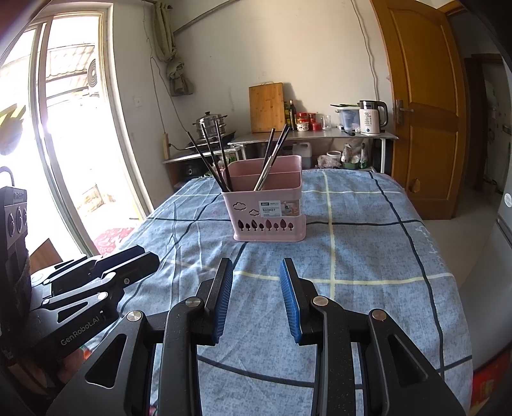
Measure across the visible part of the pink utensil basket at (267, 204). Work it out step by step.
True span ≈ 13.9 cm
Edge pixels: (225, 204), (301, 197)
Apparent span = √((301 − 225)² + (204 − 197)²) = 76 px
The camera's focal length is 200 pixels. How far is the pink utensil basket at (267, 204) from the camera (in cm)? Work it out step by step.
Depth = focal length × true span / apparent span = 200 × 13.9 / 76 = 36.6 cm
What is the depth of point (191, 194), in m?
0.67
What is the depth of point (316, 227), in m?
0.39
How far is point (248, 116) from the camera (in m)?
1.65
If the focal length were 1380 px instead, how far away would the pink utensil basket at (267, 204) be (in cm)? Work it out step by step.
Depth = focal length × true span / apparent span = 1380 × 13.9 / 76 = 252.4 cm
